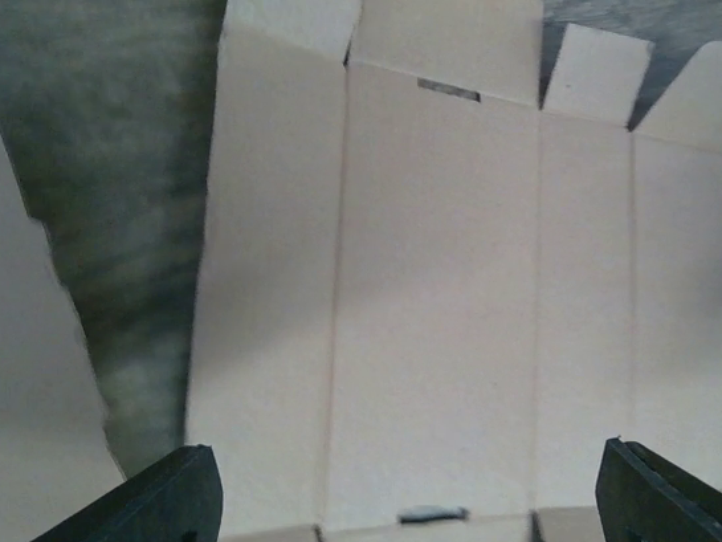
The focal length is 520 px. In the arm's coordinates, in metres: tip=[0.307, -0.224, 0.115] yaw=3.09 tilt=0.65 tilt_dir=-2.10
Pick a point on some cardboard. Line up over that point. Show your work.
Cardboard: at (432, 427)
Going straight down, the gripper lands at: (316, 413)
Gap right in the image ≈ 0.046 m
Gap up in the image ≈ -0.008 m
Image right, in the arm's axes = (cos(yaw), sin(yaw)) = (cos(3.09), sin(3.09)) = (-0.999, 0.052)
Image up, in the arm's axes = (-sin(yaw), cos(yaw)) = (-0.052, -0.999)
Move = gap right × image right + gap up × image up = 0.046 × (-0.999, 0.052) + (-0.008) × (-0.052, -0.999) = (-0.046, 0.010) m
Goal = tip + move = (0.307, -0.224) + (-0.046, 0.010) = (0.261, -0.214) m
Length of the move = √((-0.046)² + 0.010²) = 0.047 m
Lined up already (within 0.02 m)? 0.047 ≥ 0.02, so no
